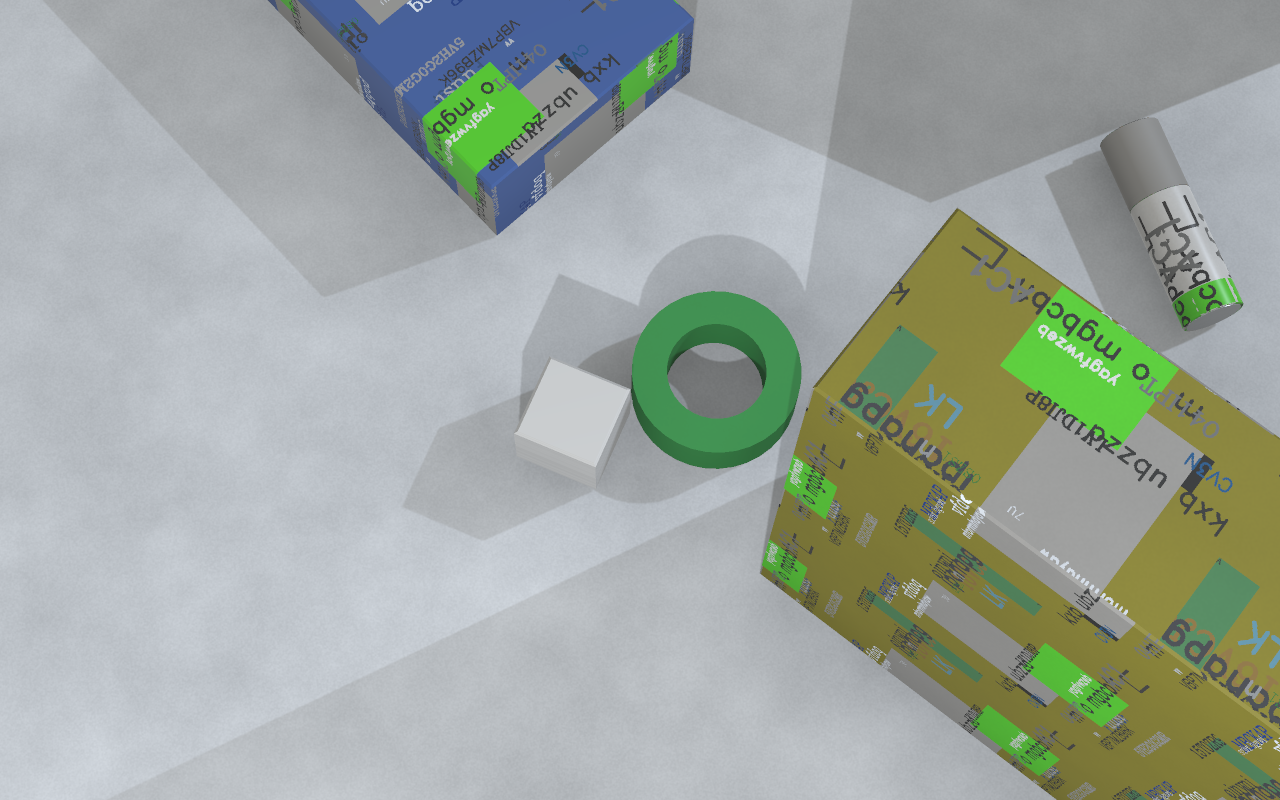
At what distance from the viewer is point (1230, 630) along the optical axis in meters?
0.531

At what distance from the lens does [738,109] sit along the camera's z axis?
783 mm

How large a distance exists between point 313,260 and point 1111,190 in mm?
270

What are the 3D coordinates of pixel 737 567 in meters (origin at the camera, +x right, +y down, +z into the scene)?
(0.031, 0.054, 0.735)

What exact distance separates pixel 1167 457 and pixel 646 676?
0.231 meters

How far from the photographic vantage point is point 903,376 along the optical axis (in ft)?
1.798

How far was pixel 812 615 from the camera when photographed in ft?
2.399

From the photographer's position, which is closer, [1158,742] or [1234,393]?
[1158,742]

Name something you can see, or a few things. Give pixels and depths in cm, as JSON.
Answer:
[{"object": "battery", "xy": [1171, 224], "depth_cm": 75.1}]

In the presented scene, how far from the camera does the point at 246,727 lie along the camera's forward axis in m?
0.718

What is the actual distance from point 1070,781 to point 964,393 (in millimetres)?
187

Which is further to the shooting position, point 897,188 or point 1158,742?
point 897,188

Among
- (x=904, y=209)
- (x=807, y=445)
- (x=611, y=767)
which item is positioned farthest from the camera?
(x=904, y=209)

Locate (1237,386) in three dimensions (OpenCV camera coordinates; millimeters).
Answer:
(197, -4, 756)

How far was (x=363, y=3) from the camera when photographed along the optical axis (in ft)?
2.452

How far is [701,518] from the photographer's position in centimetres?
74.0

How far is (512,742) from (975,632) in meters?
0.167

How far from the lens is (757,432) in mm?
729
